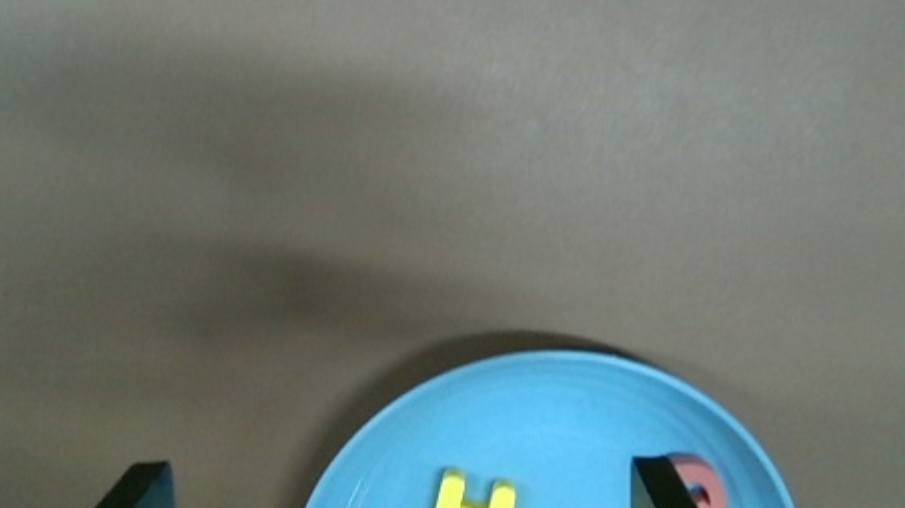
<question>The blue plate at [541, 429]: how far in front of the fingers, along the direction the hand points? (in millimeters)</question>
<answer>Approx. 133 mm</answer>
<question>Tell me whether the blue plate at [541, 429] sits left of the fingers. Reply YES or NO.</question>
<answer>NO</answer>
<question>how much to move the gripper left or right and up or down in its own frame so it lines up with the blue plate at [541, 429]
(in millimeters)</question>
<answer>46 mm to the right, 51 mm down</answer>
